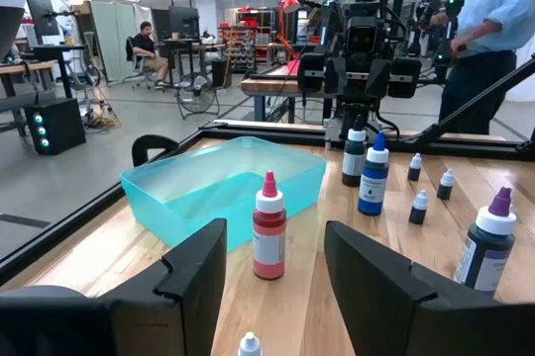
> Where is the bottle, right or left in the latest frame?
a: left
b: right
b
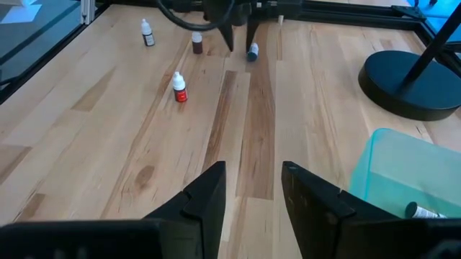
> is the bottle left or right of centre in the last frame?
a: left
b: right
a
